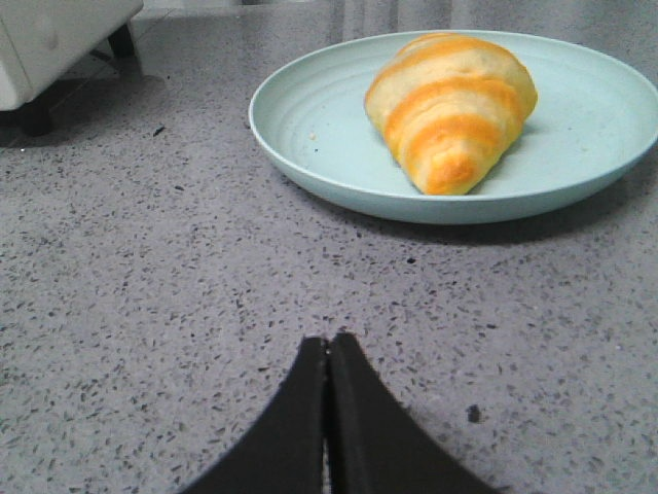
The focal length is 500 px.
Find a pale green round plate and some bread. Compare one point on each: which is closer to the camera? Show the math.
Pale green round plate: at (592, 124), depth ≈ 26.9 cm
Bread: at (453, 98), depth ≈ 22.7 cm
Comparison: 22.7 < 26.9
Closer to the camera: bread
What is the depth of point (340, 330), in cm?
17.6
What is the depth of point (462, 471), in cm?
6.5
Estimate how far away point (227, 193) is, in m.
0.25
